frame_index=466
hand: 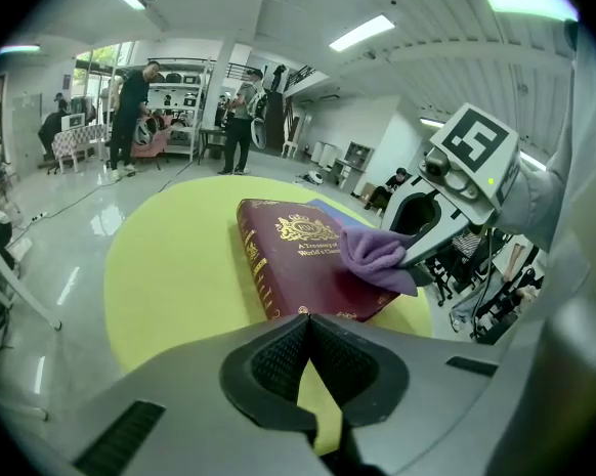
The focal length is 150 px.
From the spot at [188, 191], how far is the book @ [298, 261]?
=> 0.296m
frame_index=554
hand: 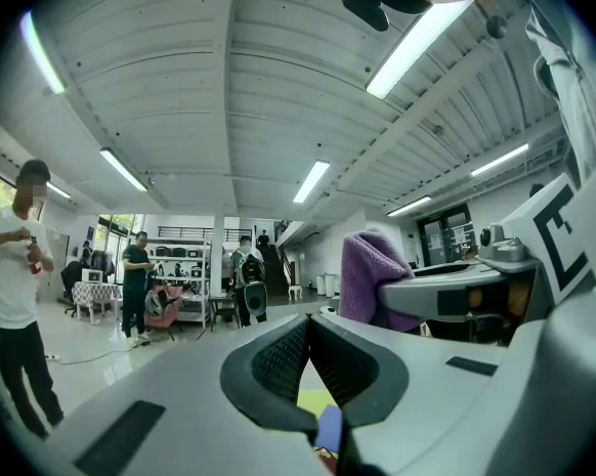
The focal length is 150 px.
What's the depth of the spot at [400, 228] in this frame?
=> 4.737m
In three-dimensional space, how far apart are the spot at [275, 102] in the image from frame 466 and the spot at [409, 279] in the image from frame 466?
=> 6.087m
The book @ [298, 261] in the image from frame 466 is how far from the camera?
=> 0.165m
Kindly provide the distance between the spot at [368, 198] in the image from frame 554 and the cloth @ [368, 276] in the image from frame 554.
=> 4.411m
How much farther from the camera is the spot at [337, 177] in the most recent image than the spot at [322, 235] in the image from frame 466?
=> 2.973m
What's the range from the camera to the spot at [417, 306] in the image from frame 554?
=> 0.098m
